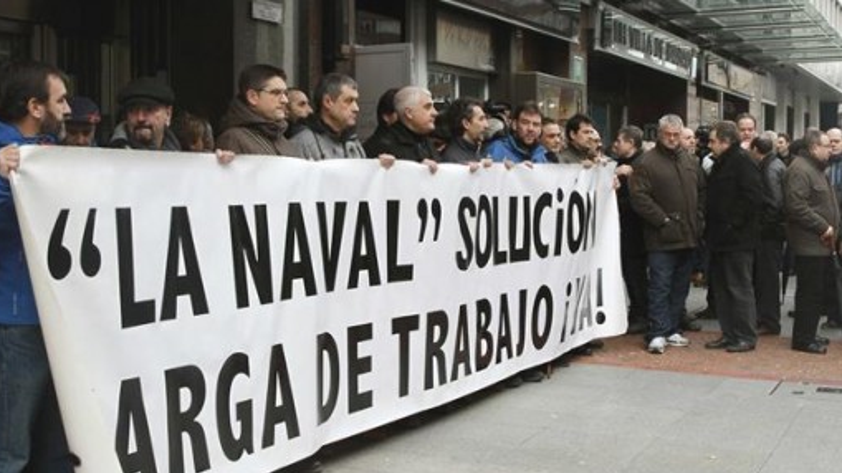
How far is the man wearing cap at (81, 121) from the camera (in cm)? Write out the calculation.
Endpoints: (81, 96), (81, 146)
True span: about 24.8 cm
Span in pixels = 146 - 96 = 50 px
Focal length: about 1110 px
Distance from the camera = focal length * true span / span in pixels = 1110 * 24.8 / 50 = 550.6 cm
